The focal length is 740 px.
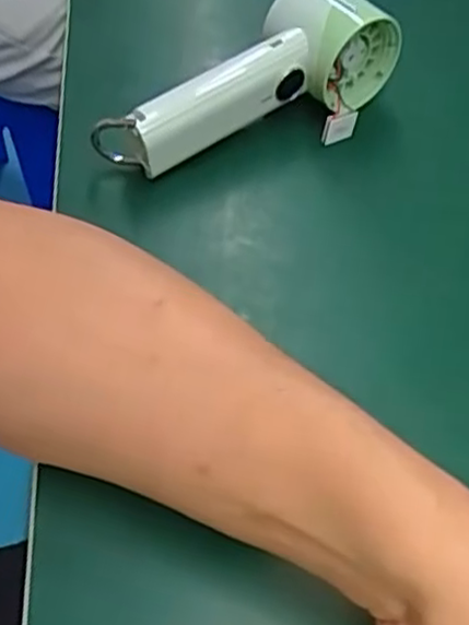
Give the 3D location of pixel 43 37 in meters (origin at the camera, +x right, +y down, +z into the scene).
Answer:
(-0.214, -0.308, 0.840)

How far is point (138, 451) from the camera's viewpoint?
0.27 meters

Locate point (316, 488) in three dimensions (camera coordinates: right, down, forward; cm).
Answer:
(2.7, 5.8, 24.5)

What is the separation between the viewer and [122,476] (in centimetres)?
28.8

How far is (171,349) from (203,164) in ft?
0.63

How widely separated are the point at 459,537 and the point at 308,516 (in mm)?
50

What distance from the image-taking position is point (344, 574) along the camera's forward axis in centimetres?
25.2

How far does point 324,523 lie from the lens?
243 mm

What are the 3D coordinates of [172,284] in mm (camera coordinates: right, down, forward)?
(-25, -11, 302)

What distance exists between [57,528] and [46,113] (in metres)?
0.79

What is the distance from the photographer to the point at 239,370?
266 mm

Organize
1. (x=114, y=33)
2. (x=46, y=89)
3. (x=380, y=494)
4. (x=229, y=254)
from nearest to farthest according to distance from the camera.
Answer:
(x=380, y=494) → (x=229, y=254) → (x=114, y=33) → (x=46, y=89)

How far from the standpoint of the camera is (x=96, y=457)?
28.5cm

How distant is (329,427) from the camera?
251 mm

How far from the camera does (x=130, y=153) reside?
16.66 inches

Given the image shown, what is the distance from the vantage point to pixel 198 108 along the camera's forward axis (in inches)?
16.43

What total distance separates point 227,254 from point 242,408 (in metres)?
0.17

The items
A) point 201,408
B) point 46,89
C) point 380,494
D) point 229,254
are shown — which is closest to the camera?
point 380,494

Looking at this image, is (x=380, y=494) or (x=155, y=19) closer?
(x=380, y=494)

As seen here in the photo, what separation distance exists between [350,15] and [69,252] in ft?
0.80

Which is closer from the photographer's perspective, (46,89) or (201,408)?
(201,408)

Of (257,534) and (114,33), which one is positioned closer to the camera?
(257,534)

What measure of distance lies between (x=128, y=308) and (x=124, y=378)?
29mm
